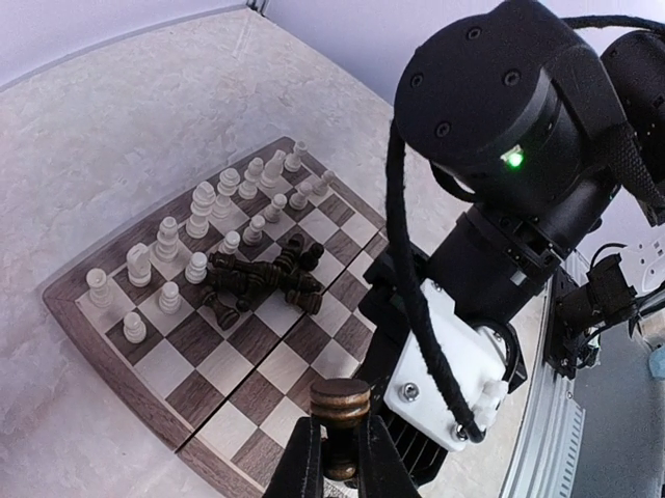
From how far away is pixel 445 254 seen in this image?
0.572 feet

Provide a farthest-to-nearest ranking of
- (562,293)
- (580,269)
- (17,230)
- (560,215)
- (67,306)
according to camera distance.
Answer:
1. (580,269)
2. (562,293)
3. (17,230)
4. (67,306)
5. (560,215)

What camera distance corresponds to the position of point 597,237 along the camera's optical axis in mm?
598

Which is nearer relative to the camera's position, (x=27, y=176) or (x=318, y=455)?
(x=318, y=455)

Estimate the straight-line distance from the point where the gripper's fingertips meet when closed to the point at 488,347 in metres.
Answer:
0.08

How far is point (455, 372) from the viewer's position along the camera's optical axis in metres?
0.13

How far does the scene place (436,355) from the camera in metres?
0.10

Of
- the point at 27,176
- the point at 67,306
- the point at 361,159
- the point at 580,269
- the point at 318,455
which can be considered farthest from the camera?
the point at 580,269

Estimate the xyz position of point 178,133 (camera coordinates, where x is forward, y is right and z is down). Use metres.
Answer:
(0.353, -0.165, -0.124)

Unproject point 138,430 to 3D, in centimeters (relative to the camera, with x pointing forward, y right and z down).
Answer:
(20.8, -13.5, 12.5)

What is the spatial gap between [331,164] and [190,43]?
0.28 meters

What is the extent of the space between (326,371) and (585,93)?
0.24 meters

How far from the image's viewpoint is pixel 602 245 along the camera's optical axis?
1.965 ft

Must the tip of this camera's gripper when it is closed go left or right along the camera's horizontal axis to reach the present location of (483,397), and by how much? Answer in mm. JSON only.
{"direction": "right", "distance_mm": 55}

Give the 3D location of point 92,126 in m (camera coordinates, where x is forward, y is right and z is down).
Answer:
(0.309, -0.250, -0.128)

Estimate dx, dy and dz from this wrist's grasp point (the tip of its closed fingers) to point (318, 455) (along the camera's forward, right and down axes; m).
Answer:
(-0.022, -0.005, -0.005)

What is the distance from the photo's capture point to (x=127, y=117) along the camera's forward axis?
33.4 cm

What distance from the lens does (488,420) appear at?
11.4 centimetres

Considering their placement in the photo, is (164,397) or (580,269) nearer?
(164,397)

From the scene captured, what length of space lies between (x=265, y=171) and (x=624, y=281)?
445mm

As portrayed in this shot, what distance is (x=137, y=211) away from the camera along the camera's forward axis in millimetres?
290

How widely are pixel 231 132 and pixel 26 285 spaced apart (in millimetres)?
265

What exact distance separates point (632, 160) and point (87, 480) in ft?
1.10

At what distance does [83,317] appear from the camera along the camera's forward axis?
207mm

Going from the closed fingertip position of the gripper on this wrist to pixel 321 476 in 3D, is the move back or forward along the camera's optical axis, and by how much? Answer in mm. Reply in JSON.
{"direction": "back", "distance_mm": 29}

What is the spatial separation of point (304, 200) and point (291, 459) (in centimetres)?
27.8

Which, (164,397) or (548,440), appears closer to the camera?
(164,397)
